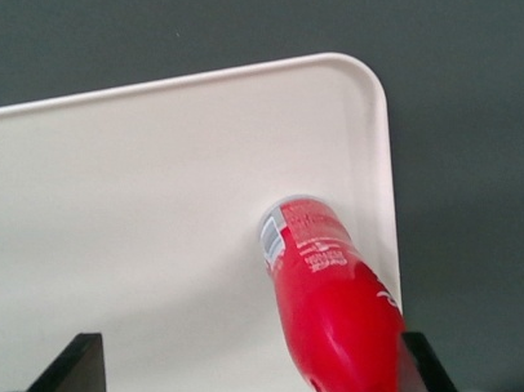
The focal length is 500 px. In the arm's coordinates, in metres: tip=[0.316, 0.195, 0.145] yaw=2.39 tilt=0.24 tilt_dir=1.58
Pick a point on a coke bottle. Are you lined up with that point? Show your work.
Coke bottle: pixel (333, 328)
Going straight down, the gripper lands at: (218, 184)
Gap right in the picture ~ 0.038 m
Gap up in the picture ~ -0.023 m
Picture right, in the arm's axes = (cos(yaw), sin(yaw)) = (cos(2.39), sin(2.39)) = (-0.731, 0.683)
Picture up, in the arm's axes = (-sin(yaw), cos(yaw)) = (-0.683, -0.731)
Move = gap right * picture right + gap up * picture up = 0.038 * (-0.731, 0.683) + (-0.023) * (-0.683, -0.731) = (-0.012, 0.043) m
New position = tip + move = (0.316, 0.195) + (-0.012, 0.043) = (0.304, 0.238) m
Distance to move = sqrt((-0.012)**2 + 0.043**2) = 0.045 m
Lined up (within 0.02 m)? 0.045 >= 0.02, so no
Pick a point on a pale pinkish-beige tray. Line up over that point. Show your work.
Pale pinkish-beige tray: pixel (53, 234)
Going straight down, the gripper lands at: (218, 184)
Gap right in the picture ~ -0.099 m
Gap up in the picture ~ -0.023 m
Picture right, in the arm's axes = (cos(yaw), sin(yaw)) = (cos(2.39), sin(2.39)) = (-0.731, 0.683)
Picture up, in the arm's axes = (-sin(yaw), cos(yaw)) = (-0.683, -0.731)
Move = gap right * picture right + gap up * picture up = -0.099 * (-0.731, 0.683) + (-0.023) * (-0.683, -0.731) = (0.088, -0.051) m
New position = tip + move = (0.316, 0.195) + (0.088, -0.051) = (0.404, 0.144) m
Distance to move = sqrt(0.088**2 + (-0.051)**2) = 0.102 m
Lined up before moving (within 0.02 m)? 0.102 >= 0.02, so no
